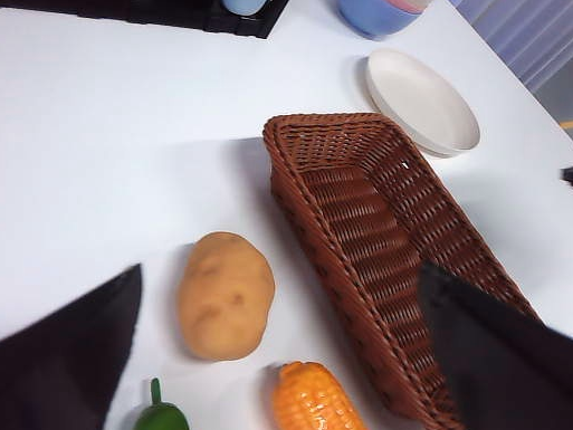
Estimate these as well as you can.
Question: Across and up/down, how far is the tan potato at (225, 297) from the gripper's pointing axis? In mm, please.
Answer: left by 36 / down by 110

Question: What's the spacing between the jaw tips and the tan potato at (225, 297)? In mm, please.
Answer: 195

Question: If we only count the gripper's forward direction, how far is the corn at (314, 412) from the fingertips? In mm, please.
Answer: 131

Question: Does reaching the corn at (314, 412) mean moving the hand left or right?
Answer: right

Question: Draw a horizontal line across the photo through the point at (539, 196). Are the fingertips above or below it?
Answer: below

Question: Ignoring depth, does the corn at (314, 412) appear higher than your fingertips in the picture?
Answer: no

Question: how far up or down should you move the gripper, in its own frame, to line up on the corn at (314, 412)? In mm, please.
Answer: down by 177

